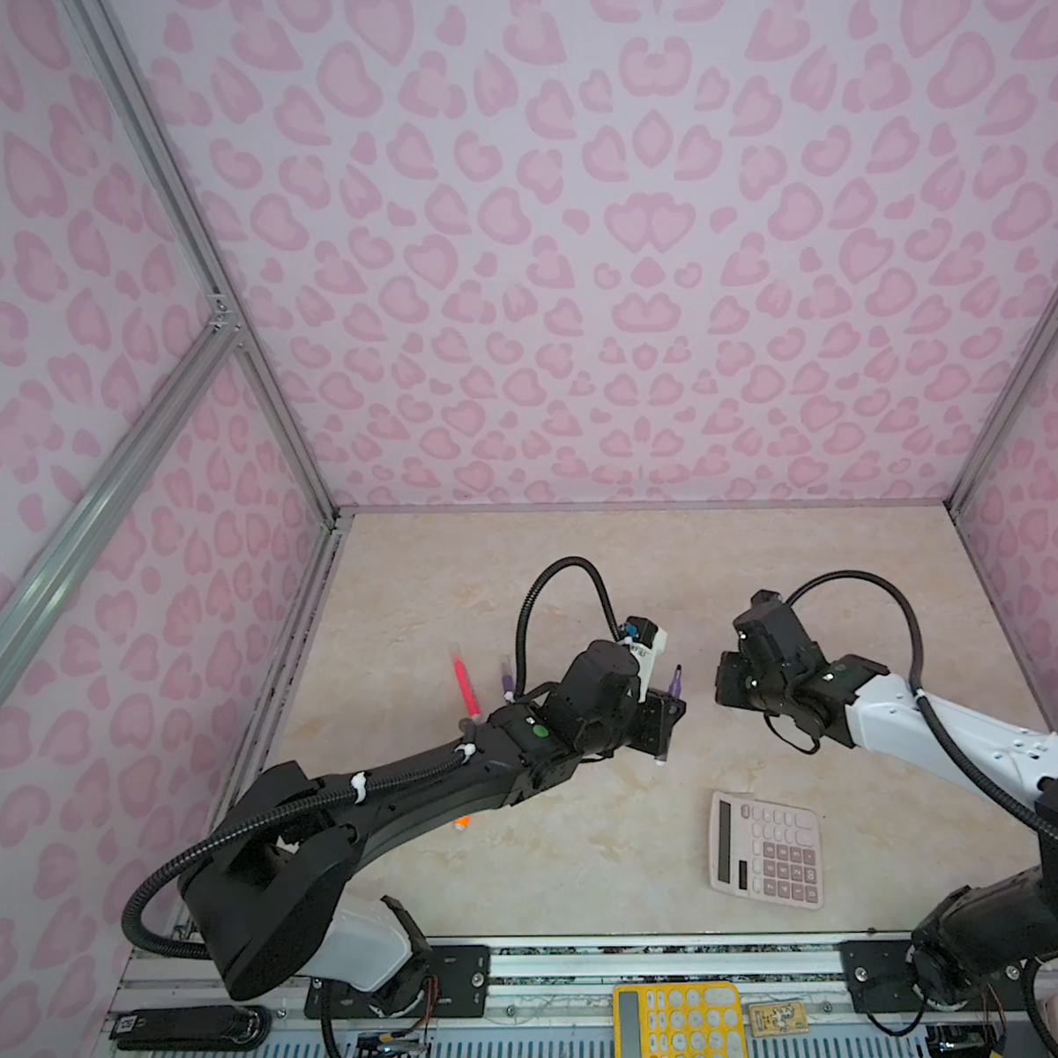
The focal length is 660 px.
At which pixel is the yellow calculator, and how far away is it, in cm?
(681, 1016), 71.5 cm
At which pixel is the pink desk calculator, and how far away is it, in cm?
(762, 849), 82.3 cm
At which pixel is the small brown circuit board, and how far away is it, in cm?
(766, 1017), 71.5 cm
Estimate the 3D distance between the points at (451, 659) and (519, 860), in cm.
32.3
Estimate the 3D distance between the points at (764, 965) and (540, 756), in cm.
42.1
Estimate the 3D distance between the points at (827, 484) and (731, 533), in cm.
21.5
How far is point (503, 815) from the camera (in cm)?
87.4
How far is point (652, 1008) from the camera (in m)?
0.716
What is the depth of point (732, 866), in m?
0.804
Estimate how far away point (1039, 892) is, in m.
0.504
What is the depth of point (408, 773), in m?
0.512
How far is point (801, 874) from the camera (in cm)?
81.0
